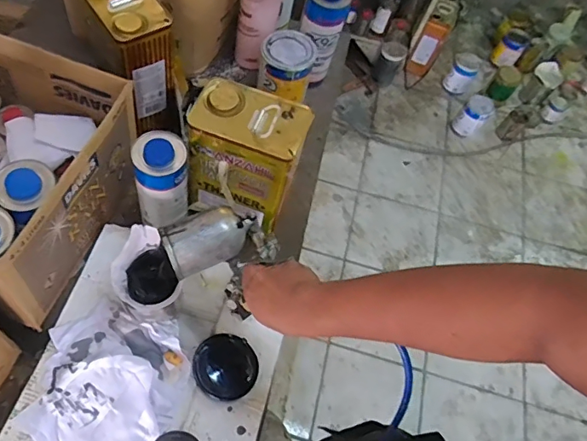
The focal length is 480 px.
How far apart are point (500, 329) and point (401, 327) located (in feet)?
0.268

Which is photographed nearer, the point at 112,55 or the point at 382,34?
the point at 112,55

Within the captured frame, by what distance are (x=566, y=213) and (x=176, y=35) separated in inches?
65.76

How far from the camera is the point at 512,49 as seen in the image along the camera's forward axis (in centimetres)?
228.1

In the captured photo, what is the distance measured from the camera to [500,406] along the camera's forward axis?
59.74 inches

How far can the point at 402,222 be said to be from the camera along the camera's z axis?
1807 millimetres

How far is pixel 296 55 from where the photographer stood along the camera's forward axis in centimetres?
94.5

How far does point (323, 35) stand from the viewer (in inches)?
38.57

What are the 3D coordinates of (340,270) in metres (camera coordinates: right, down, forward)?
(0.145, 0.170, 1.650)

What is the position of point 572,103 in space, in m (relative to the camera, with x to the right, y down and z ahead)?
(1.153, -0.487, 2.292)

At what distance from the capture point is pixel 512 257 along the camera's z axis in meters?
1.844

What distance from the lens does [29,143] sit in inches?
28.65

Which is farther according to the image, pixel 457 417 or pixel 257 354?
pixel 457 417

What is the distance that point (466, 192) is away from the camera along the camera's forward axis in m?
1.958

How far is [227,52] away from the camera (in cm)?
105.7

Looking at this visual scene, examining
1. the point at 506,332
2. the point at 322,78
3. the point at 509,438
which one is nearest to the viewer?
the point at 506,332

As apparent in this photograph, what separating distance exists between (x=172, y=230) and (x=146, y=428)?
0.285 metres

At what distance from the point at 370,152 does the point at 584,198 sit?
2.816ft

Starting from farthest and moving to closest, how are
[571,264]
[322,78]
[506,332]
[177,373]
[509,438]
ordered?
[571,264] > [509,438] > [322,78] > [177,373] > [506,332]

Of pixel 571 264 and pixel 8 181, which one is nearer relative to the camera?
pixel 8 181

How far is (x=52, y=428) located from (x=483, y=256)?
1.564 metres

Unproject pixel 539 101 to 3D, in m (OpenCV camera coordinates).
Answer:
(1.009, -0.492, 2.257)

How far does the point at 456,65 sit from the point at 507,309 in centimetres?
192.7
